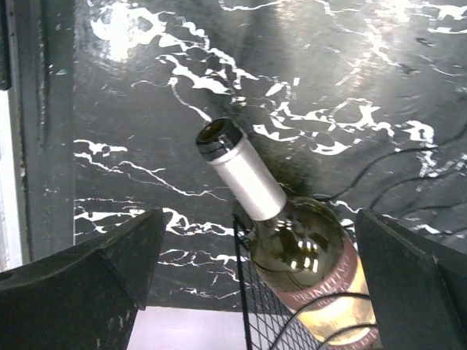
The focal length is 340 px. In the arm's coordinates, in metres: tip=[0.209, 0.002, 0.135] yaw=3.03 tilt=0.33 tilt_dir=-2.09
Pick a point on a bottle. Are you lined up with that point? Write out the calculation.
Bottle: pixel (305, 259)
Going straight down, the gripper lands at: (243, 139)
Error right in the image ≈ 0.039 m
Error up in the image ≈ -0.085 m
Image right, in the arm's axes = (cos(yaw), sin(yaw)) = (cos(3.03), sin(3.03)) = (-0.994, 0.111)
Image up, in the arm's axes = (-sin(yaw), cos(yaw)) = (-0.111, -0.994)
Move = error right × image right + error up × image up = 0.039 × (-0.994, 0.111) + (-0.085) × (-0.111, -0.994) = (-0.029, 0.089) m
Goal = tip + move = (0.209, 0.002) + (-0.029, 0.089) = (0.180, 0.091) m
Distance to move = √((-0.029)² + 0.089²) = 0.094 m
Lined up (within 0.02 m)? 0.094 ≥ 0.02, so no
